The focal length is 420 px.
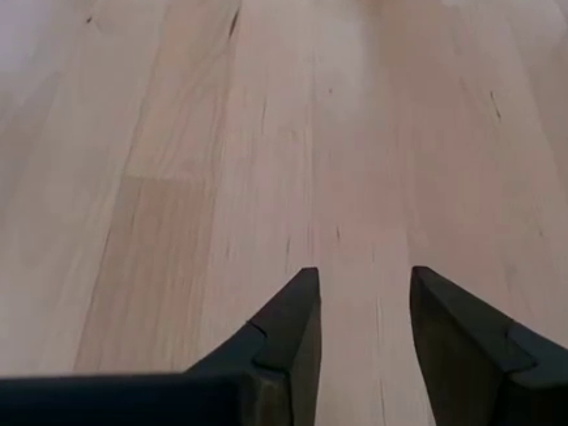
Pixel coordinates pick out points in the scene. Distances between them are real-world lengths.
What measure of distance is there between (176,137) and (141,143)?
0.059 feet

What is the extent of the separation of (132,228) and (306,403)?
0.502ft

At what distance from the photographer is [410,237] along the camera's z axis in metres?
0.204

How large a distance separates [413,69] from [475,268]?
0.447ft

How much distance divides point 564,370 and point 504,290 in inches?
5.93

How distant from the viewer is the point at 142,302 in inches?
7.31

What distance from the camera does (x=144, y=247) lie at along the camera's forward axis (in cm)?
19.9

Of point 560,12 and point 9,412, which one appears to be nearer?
point 9,412

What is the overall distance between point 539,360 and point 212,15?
28.4 cm

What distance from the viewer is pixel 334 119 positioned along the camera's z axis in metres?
0.242

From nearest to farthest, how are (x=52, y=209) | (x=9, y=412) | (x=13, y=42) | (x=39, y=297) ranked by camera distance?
1. (x=9, y=412)
2. (x=39, y=297)
3. (x=52, y=209)
4. (x=13, y=42)

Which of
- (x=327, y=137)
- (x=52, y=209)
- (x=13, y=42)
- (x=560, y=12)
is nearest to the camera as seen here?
(x=52, y=209)

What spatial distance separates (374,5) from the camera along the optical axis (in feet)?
0.974

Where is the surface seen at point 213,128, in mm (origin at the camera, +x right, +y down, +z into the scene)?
(-37, -46, 235)

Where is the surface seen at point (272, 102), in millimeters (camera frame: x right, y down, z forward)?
(-6, -63, 246)

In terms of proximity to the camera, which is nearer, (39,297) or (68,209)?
(39,297)

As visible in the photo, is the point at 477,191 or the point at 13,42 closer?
the point at 477,191

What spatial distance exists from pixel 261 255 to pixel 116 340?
69 mm

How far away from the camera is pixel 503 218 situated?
0.211 meters

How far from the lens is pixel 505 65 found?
10.65 inches

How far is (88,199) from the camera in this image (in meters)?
0.211

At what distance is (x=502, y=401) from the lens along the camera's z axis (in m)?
0.060

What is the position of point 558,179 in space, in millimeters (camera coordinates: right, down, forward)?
(153, -19, 224)
